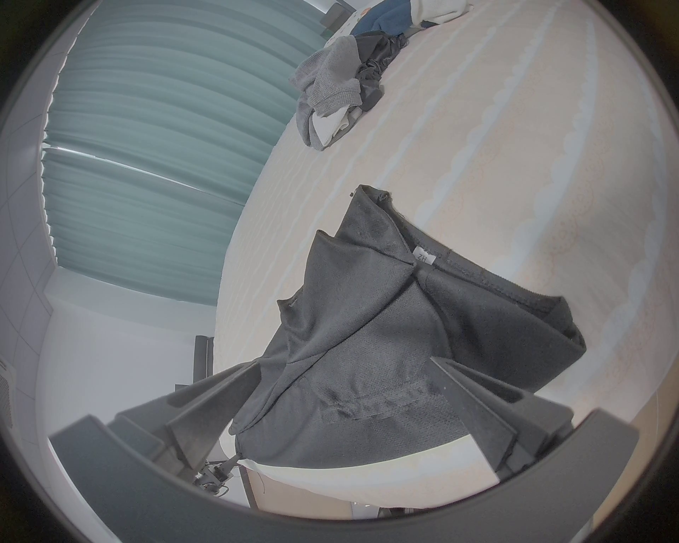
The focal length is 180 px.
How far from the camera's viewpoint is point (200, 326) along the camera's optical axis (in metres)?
1.988

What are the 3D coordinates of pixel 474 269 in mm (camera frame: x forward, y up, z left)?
(102, 2, -87)

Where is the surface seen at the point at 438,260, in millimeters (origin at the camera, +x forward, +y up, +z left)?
(123, 8, -72)

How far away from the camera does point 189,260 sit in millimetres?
1688

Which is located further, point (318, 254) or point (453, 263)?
point (318, 254)

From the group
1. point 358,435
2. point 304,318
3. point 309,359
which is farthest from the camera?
point 304,318

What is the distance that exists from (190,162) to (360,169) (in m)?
1.646

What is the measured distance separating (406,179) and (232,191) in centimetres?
169.3

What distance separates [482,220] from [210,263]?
7.635ft

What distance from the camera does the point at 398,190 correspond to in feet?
0.544

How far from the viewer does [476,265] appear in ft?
0.333

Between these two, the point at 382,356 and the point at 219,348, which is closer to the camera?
the point at 382,356

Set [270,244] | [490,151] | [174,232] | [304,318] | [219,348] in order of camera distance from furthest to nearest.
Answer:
[174,232] → [219,348] → [270,244] → [304,318] → [490,151]

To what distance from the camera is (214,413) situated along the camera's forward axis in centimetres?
5.1

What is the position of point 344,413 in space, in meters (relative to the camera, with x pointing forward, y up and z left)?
(0.133, -0.120, -0.005)

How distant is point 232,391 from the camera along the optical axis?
64 mm

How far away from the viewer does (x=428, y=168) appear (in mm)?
143

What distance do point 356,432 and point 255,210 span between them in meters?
0.865

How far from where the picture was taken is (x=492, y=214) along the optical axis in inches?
3.82

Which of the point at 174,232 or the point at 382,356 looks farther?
the point at 174,232

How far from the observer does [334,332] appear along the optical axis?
160mm

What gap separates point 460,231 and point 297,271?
0.228 meters

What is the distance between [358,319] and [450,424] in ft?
0.322
